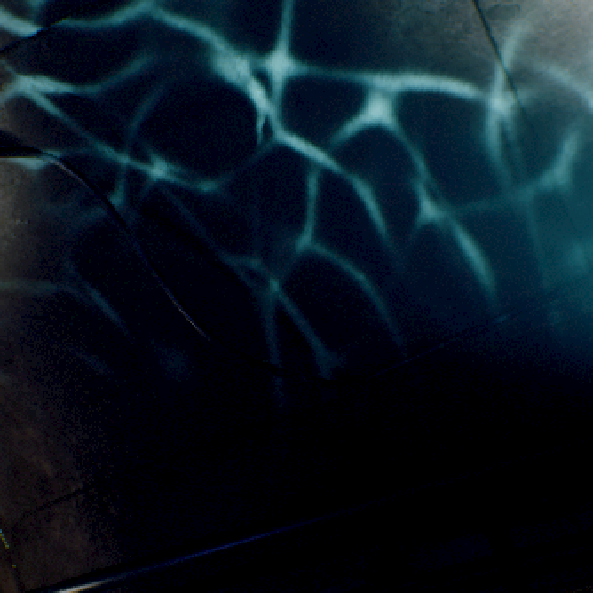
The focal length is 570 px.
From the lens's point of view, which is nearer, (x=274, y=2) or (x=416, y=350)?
(x=274, y=2)

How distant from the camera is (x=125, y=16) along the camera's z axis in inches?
99.7

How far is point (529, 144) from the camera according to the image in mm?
3071

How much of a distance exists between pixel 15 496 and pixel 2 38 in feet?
10.4

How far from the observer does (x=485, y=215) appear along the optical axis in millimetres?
3176

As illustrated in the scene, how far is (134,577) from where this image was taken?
10.8ft

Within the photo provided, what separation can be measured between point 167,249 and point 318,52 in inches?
49.3

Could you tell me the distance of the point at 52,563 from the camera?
12.6 ft

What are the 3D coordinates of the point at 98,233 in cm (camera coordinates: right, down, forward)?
(-109, -33, 314)

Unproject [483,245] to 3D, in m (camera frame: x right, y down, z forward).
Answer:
(1.00, -0.25, 3.21)

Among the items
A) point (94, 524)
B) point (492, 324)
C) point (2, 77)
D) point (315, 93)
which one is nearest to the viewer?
point (2, 77)

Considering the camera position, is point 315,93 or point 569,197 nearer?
point 315,93

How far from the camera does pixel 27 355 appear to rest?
347cm

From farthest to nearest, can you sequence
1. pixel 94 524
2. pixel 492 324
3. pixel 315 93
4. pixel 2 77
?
1. pixel 94 524
2. pixel 492 324
3. pixel 315 93
4. pixel 2 77

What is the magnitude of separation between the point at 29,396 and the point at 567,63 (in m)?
3.55

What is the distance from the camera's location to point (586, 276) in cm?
299

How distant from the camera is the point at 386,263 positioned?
3.26m

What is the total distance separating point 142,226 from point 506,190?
1942 mm

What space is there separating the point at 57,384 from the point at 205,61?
83.0 inches

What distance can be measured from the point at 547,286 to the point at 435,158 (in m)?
0.92

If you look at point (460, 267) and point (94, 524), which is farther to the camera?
point (94, 524)

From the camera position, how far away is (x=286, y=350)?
11.1ft

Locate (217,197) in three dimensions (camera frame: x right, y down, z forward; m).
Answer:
(-0.43, -0.51, 3.14)
